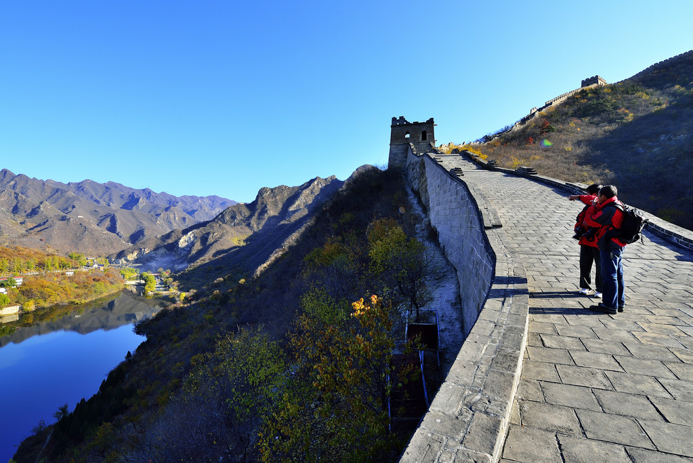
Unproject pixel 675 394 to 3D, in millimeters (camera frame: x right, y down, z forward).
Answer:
(2630, 1335, 2682)

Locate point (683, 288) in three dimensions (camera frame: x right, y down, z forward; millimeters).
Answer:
(4907, 875, 5007)

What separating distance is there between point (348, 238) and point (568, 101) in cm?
3188

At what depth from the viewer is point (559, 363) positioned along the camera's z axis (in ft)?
10.3

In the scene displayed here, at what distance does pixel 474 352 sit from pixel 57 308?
292 ft

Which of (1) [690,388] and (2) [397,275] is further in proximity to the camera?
(2) [397,275]

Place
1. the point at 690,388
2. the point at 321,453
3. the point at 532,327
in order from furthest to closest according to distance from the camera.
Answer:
the point at 321,453 → the point at 532,327 → the point at 690,388

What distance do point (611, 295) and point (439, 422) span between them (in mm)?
3482

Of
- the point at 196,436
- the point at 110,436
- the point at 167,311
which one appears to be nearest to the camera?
the point at 196,436

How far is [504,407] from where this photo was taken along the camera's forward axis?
7.21 feet

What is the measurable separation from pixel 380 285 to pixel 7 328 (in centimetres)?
7287

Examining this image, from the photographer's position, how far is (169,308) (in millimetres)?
49955

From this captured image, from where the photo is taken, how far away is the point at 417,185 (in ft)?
73.8

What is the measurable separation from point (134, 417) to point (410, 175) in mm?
27709

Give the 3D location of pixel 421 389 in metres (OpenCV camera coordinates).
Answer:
(1.54, 3.39, 6.55)

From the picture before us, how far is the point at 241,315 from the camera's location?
94.2 feet

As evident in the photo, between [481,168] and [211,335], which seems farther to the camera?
[211,335]

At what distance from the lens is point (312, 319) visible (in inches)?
571

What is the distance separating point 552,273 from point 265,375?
1121 centimetres

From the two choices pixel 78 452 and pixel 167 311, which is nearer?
pixel 78 452

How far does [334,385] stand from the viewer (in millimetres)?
6326

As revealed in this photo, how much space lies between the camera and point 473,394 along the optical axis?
2.35 meters

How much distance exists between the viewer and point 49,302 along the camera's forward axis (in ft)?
208
